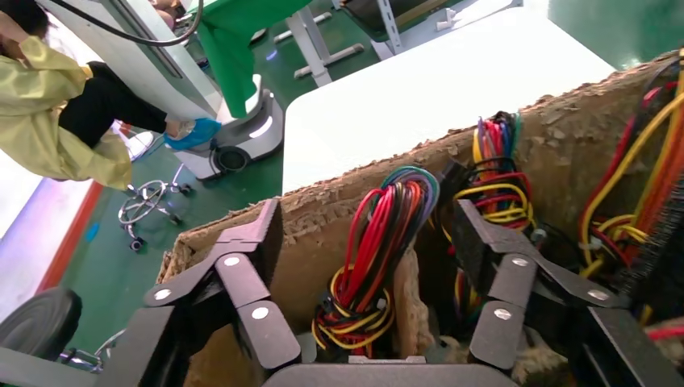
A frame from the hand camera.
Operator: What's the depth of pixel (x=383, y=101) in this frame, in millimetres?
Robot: around 720 millimetres
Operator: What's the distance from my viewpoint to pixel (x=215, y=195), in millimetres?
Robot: around 1999 millimetres
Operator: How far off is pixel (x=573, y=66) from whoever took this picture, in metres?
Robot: around 0.58 metres
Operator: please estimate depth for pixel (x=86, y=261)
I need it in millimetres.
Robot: around 2186 millimetres
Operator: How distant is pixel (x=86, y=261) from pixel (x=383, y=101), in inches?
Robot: around 91 inches
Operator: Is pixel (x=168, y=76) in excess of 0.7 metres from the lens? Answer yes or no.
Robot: yes
